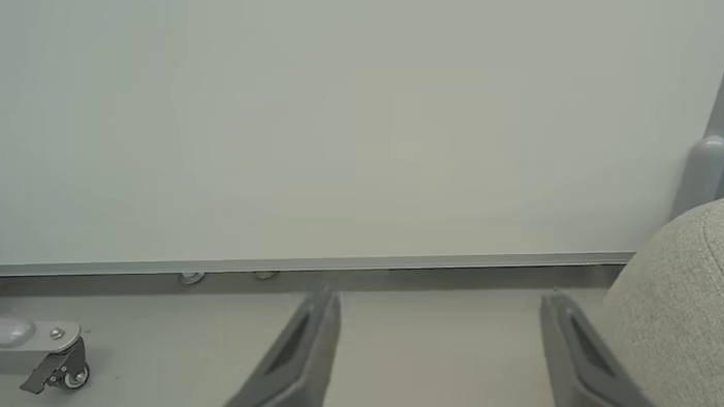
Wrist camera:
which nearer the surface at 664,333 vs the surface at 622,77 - the surface at 664,333
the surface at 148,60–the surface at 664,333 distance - 505 millimetres
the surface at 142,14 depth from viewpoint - 506 millimetres
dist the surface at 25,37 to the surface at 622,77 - 572 millimetres
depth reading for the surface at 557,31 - 461 millimetres
